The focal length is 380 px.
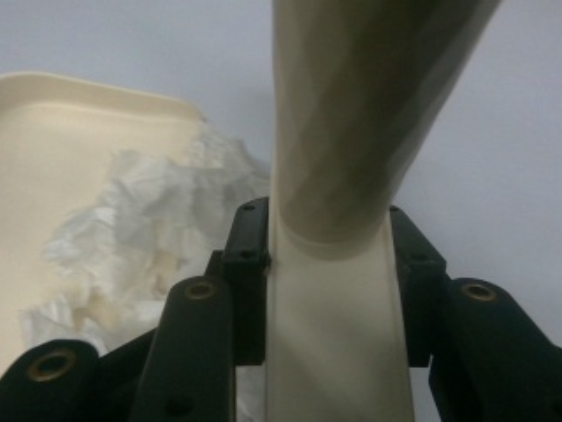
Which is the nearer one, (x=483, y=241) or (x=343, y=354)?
(x=343, y=354)

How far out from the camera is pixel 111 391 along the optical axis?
6.3 cm

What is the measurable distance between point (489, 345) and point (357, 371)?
0.023 metres

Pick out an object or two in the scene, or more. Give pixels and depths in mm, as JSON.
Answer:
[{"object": "cream brush handle", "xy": [346, 132], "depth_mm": 54}]

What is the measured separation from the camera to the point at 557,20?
0.837 feet

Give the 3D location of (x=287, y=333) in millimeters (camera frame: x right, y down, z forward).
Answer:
(1, 24, 75)

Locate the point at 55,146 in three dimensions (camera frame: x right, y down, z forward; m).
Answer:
(-0.115, -0.033, 0.192)

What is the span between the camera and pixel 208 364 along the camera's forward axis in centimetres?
5.6

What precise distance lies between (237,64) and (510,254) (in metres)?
0.175

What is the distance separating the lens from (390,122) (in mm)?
52

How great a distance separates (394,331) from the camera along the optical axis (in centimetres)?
7.3

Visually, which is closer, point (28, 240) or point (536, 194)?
point (28, 240)

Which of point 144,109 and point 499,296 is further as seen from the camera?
point 144,109

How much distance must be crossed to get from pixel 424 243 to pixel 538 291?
4.81 inches

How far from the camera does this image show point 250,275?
3.13 inches

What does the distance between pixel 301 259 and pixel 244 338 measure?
21 millimetres

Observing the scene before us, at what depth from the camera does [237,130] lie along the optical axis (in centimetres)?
20.2

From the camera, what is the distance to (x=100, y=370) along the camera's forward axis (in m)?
0.062
